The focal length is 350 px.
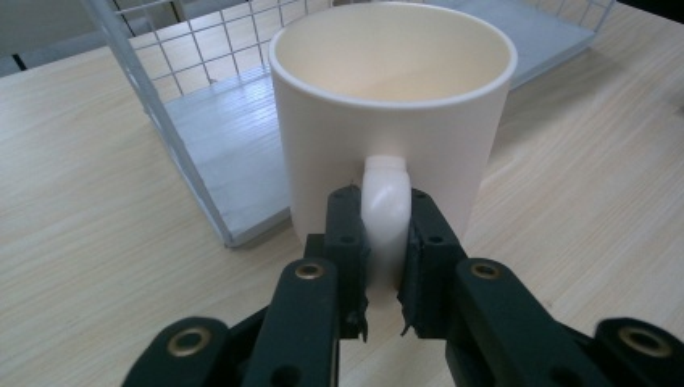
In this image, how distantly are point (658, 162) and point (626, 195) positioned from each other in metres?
0.051

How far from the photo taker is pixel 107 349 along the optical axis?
181mm

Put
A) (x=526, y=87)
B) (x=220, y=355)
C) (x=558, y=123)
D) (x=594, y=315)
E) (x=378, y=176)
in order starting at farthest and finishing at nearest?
(x=526, y=87)
(x=558, y=123)
(x=594, y=315)
(x=378, y=176)
(x=220, y=355)

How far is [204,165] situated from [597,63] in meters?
0.377

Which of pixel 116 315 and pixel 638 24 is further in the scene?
pixel 638 24

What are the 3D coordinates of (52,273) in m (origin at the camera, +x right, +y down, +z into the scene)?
(-0.173, 0.048, 0.207)

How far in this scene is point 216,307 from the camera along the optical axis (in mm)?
194

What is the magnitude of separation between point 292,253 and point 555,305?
0.153 m

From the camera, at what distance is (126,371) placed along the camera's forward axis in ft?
0.573

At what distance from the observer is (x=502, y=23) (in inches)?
14.34

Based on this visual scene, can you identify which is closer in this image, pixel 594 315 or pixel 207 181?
pixel 594 315

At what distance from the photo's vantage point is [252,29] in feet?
1.268

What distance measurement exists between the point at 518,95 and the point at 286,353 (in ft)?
1.071

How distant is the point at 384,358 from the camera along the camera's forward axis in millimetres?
177

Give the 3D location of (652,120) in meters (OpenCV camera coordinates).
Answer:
(0.258, -0.061, 0.289)

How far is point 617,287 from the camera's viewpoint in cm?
19.9

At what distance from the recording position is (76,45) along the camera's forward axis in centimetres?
172.5
